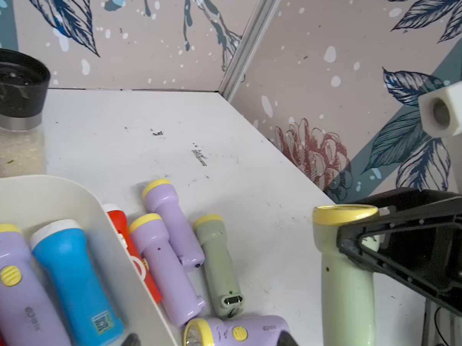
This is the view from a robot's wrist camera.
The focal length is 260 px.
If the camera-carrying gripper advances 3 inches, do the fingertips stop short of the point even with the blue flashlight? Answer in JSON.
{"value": true}
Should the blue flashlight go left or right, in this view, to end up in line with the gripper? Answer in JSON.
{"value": "right"}
